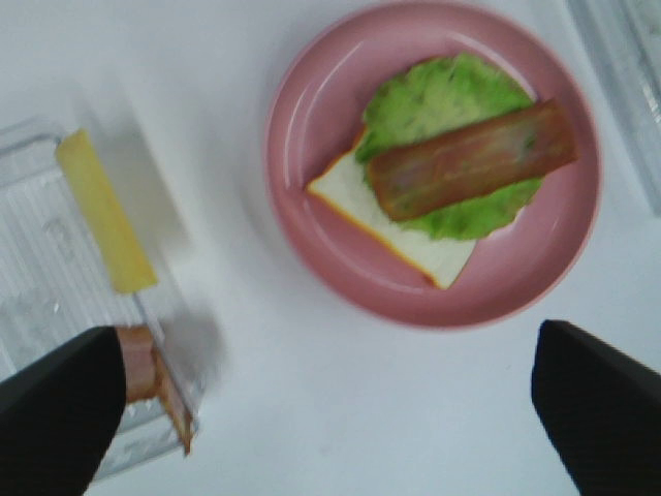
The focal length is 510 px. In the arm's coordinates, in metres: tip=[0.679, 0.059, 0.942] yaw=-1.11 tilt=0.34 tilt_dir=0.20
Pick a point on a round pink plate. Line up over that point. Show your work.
Round pink plate: at (332, 82)
Where the gripper would land: (291, 262)
Offset right in the picture ≈ 0.024 m
Offset up in the picture ≈ 0.115 m
Picture right, in the arm's axes = (cos(yaw), sin(yaw)) = (cos(-1.11), sin(-1.11)) = (0.445, -0.896)
Picture up, in the arm's axes = (-sin(yaw), cos(yaw)) = (0.896, 0.445)
Move = offset right × picture right + offset up × picture up = 0.024 × (0.445, -0.896) + 0.115 × (0.896, 0.445) = (0.114, 0.030) m
Target = tip + move = (0.679, 0.059) + (0.114, 0.030) = (0.793, 0.089) m
Length of the move = √(0.114² + 0.030²) = 0.118 m
Already lined up (within 0.02 m)? 0.118 ≥ 0.02, so no
